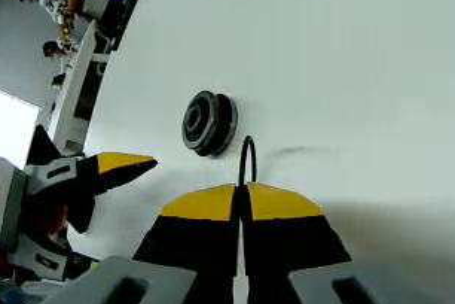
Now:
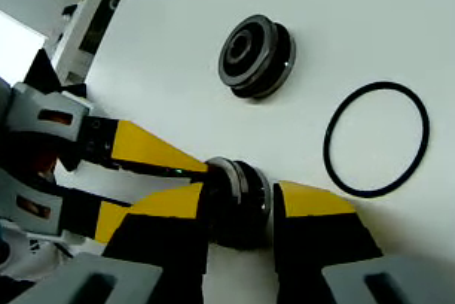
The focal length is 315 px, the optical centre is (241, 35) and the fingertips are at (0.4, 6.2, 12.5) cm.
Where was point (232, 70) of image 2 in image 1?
[191, 136]
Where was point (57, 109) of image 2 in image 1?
[60, 167]
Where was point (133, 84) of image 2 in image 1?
[121, 141]
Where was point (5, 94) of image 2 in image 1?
[23, 177]
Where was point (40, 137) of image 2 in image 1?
[51, 189]
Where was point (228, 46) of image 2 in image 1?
[186, 118]
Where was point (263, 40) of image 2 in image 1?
[209, 111]
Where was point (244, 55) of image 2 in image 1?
[197, 124]
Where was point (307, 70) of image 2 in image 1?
[249, 126]
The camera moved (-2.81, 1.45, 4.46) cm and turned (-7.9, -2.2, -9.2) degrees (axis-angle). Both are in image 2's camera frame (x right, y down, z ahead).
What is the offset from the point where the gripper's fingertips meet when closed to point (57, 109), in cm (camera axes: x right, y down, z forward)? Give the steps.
In image 1: (60, 167)
Lens distortion: too large to triangulate
Depth by eye ~ 14.5 cm
Right of the camera ~ -9.8 cm
Down from the camera ~ 3.9 cm
From the fingertips = (right, down, depth) - fingertips = (-9.8, 3.9, 14.5) - (0.4, 6.2, 12.5) = (-10.2, -2.3, 2.0) cm
Between the fingers? no
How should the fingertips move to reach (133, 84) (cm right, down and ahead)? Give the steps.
In image 1: (121, 141)
Lens distortion: too large to triangulate
Depth by eye ~ 32.9 cm
Right of the camera ~ -11.9 cm
Down from the camera ~ 5.3 cm
From the fingertips = (right, down, depth) - fingertips = (-11.9, 5.3, 32.9) - (0.4, 6.2, 12.5) = (-12.3, -0.9, 20.4) cm
Between the fingers? no
